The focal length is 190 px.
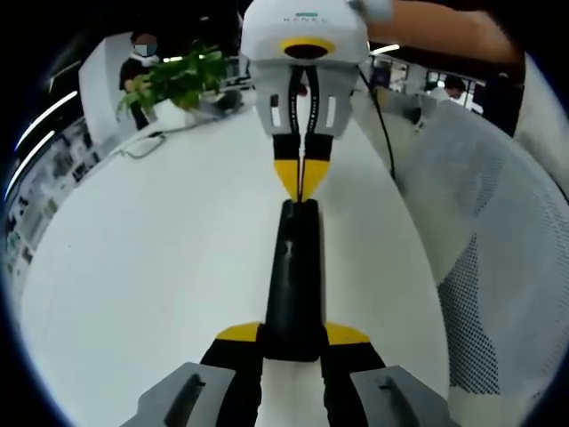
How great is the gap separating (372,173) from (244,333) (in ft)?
0.862

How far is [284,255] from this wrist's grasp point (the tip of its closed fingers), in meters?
0.038

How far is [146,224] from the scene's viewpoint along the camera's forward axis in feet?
0.638

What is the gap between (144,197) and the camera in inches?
9.37

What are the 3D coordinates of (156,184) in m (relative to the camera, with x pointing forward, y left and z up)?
(0.260, 0.240, 0.080)

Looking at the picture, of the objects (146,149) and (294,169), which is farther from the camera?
(146,149)

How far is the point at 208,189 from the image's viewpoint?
0.236 meters

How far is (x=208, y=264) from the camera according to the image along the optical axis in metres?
0.158

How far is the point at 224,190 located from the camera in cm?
23.1

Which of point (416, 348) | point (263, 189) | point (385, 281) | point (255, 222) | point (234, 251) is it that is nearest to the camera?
point (416, 348)

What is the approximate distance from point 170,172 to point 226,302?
11.21 inches

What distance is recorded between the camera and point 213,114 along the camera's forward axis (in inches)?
18.47

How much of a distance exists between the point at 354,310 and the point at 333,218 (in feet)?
0.322

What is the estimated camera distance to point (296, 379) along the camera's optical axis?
0.097 m

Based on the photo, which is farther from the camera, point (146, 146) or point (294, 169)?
point (146, 146)

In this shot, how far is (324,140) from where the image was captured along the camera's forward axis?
0.138 m

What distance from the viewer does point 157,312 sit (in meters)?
0.122

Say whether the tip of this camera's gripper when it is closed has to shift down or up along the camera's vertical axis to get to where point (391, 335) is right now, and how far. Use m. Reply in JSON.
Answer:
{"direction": "down", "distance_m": 0.030}

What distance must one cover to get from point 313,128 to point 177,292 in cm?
18.1

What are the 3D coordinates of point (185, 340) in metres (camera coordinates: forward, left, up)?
(0.111, 0.085, -0.086)

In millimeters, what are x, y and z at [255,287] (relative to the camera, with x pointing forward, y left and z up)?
(144, 31, -46)

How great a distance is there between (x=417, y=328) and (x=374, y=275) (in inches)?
2.44

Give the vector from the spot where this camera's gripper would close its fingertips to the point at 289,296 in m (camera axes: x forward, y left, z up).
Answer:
(0.000, 0.000, 0.004)

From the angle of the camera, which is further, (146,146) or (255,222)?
(146,146)

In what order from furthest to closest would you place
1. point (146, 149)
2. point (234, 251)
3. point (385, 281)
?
point (146, 149), point (234, 251), point (385, 281)

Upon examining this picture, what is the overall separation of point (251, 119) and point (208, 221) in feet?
1.348

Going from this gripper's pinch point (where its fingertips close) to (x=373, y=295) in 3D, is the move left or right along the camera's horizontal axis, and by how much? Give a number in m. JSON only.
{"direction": "right", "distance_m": 0.067}
